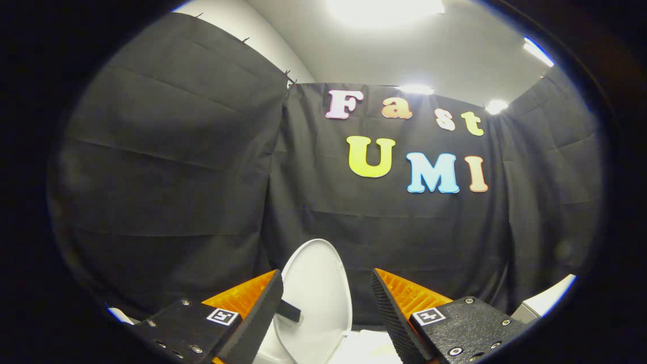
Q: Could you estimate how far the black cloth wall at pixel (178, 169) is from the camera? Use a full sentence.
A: The distance between the lens and the black cloth wall at pixel (178, 169) is 55.3 cm.
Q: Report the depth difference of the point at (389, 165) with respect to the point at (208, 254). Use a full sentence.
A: The camera's distance to the point at (389, 165) is greater than its distance to the point at (208, 254) by 36.4 cm.
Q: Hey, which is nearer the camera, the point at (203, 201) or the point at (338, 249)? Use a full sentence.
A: From the camera's viewpoint, the closer of the point at (203, 201) and the point at (338, 249) is the point at (203, 201).
